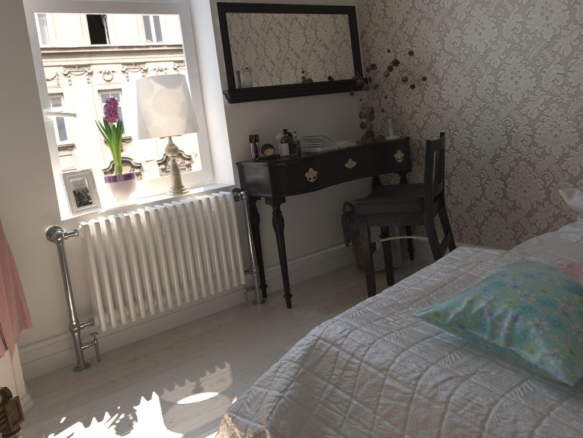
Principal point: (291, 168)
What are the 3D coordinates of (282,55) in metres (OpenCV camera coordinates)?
(-0.05, -0.70, 3.11)

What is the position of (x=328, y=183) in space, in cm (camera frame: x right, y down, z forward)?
(21, 9, 283)

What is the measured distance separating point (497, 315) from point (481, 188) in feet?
6.56

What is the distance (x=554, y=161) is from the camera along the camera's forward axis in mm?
2521

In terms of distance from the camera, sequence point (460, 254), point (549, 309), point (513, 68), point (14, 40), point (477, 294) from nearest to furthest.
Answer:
point (549, 309) → point (477, 294) → point (460, 254) → point (14, 40) → point (513, 68)

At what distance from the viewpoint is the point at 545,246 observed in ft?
5.83

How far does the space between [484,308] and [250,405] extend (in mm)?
644

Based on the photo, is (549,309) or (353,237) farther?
(353,237)

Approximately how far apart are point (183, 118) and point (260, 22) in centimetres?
80

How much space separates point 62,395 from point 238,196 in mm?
1261

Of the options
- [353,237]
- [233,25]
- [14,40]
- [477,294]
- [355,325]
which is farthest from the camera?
[353,237]

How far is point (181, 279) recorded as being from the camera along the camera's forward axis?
2618 millimetres

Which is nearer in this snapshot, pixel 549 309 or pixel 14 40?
pixel 549 309

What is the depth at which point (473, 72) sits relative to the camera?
9.22 feet

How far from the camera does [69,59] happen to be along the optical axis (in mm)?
2647

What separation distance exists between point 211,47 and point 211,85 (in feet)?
0.73

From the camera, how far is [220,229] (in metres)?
2.70

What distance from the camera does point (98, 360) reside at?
241 centimetres

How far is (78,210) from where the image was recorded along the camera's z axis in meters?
2.48

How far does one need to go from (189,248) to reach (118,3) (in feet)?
4.62

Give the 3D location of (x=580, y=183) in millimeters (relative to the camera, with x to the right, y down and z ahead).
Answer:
(1402, 76, 2437)

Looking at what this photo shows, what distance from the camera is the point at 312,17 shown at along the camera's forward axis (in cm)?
324
